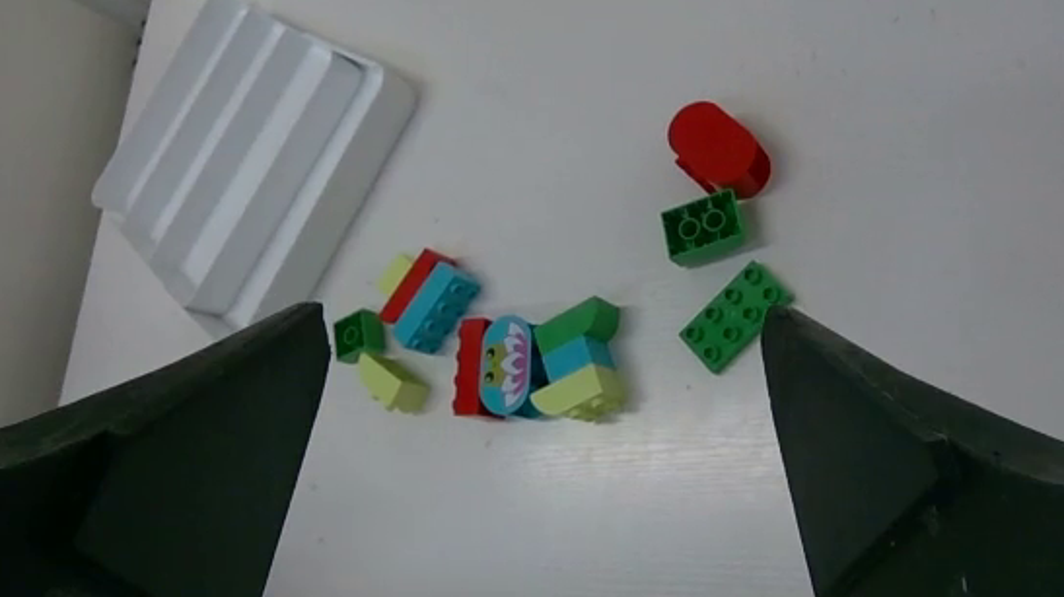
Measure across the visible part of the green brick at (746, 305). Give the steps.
True span ≈ 6.1 cm
Opposite edges: (698, 354), (773, 279)
Span in the image = √((773 − 698)² + (354 − 279)²) = 106 px
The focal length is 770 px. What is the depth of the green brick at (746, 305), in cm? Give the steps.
Distance = focal length × true span ÷ span in the image = 770 × 6.1 ÷ 106 = 44.3 cm
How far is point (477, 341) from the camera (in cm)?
50.1
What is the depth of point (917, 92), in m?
0.435
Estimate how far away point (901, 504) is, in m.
0.087
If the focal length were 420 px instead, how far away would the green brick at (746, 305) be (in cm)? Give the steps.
Distance = focal length × true span ÷ span in the image = 420 × 6.1 ÷ 106 = 24.2 cm
